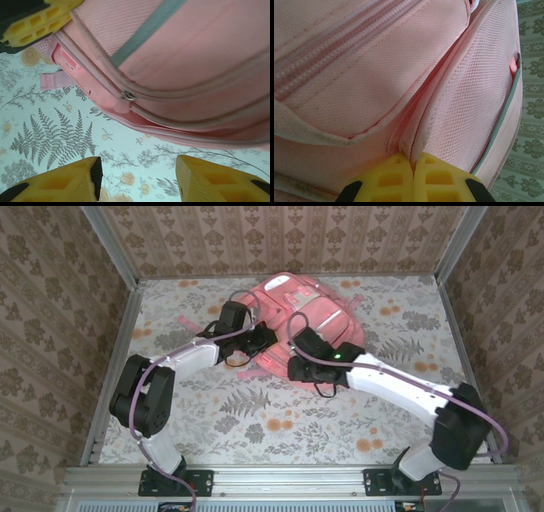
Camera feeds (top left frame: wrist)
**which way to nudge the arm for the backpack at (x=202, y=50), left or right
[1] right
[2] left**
[1]

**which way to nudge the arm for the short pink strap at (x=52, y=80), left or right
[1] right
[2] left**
[2]

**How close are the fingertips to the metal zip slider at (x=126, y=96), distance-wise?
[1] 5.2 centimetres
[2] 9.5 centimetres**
[1]

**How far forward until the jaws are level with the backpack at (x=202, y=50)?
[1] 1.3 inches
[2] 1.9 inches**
[1]

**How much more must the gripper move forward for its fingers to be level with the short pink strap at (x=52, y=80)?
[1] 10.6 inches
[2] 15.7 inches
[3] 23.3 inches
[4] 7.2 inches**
[4]

